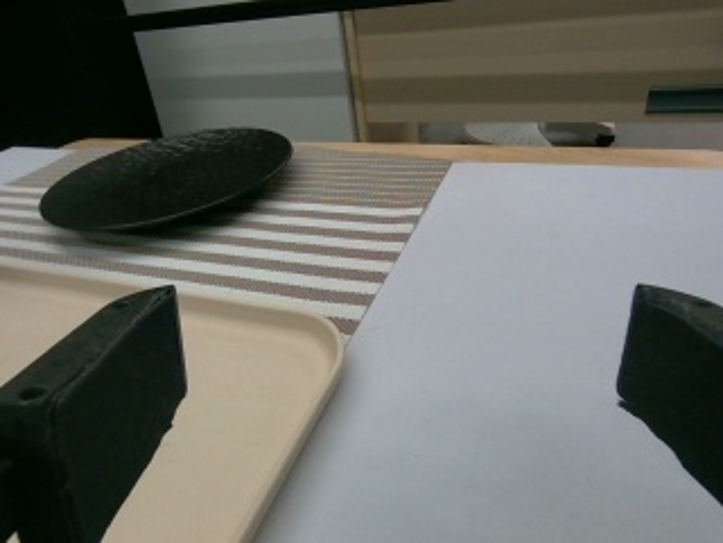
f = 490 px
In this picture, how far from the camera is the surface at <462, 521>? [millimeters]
Approximately 159mm
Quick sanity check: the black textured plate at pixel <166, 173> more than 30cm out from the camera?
Yep
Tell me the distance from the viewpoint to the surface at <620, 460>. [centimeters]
Approximately 17.0cm
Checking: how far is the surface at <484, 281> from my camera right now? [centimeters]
Approximately 26.8cm
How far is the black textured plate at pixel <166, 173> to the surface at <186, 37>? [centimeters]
Approximately 131.9cm
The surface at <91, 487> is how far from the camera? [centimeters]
Approximately 6.4cm
